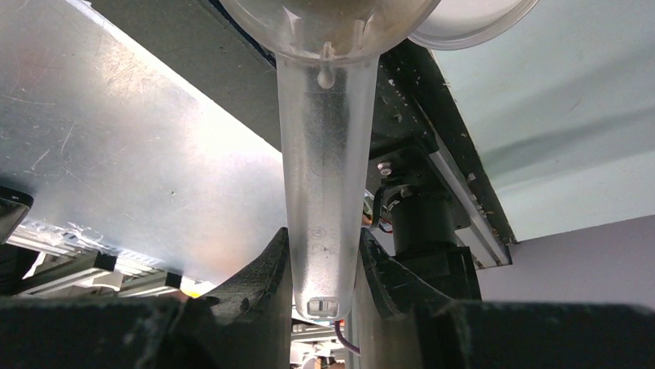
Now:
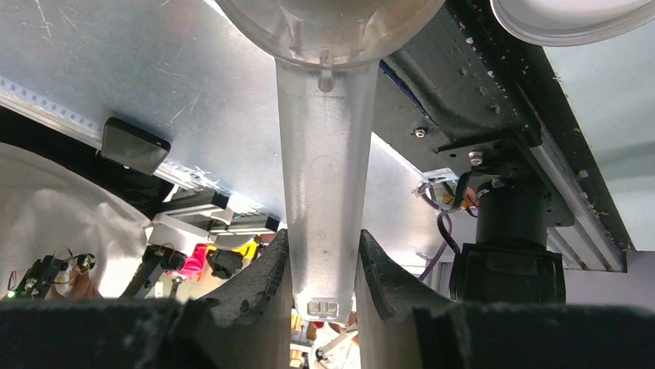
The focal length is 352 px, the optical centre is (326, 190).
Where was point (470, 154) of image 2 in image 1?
[379, 165]
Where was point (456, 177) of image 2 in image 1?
[370, 194]
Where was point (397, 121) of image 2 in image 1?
hidden
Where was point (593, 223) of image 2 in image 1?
[484, 222]
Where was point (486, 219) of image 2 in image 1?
[402, 229]
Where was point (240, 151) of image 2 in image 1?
[129, 196]
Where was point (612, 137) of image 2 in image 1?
[492, 138]
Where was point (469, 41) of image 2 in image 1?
hidden
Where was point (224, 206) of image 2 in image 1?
[111, 268]
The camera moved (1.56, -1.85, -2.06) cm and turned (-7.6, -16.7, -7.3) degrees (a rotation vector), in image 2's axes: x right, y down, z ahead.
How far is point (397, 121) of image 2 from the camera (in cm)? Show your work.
Same point in image 1: hidden, so can't triangulate
Depth by eye ~ 30.3 cm
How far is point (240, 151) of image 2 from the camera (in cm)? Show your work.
Same point in image 1: (129, 196)
Lens distortion: small
Without the rotation = (129, 196) rotated by (7.6, 16.7, 7.3) degrees = (250, 134)
Parallax in y = 134 - 151 = -17 px
Pixels from centre = 134 - 190 = -56 px
Depth = (focal length * move down - pixels from centre * move ahead) / parallax = (352 * (-1.85) - (-56) * (-2.06)) / (-17) = (-651.2 - 115.36) / (-17) = -766.56 / (-17) = 45.1 cm
